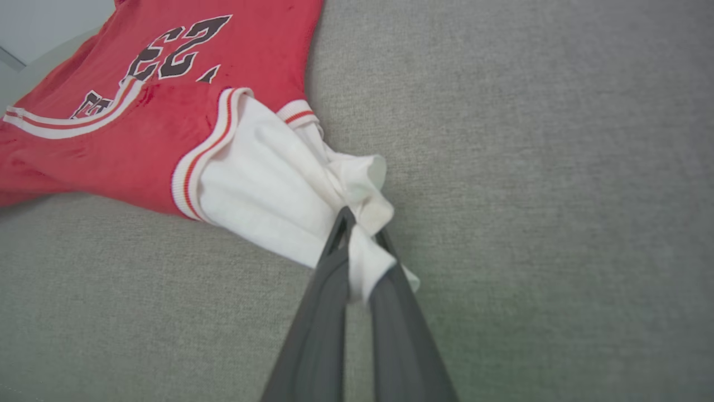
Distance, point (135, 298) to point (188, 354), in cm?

My estimate is 4.8cm.

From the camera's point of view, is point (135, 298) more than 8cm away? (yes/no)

yes

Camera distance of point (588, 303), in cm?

Depth: 9.2cm.

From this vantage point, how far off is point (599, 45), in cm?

Maybe 13.4cm.

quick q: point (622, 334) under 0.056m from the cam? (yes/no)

no

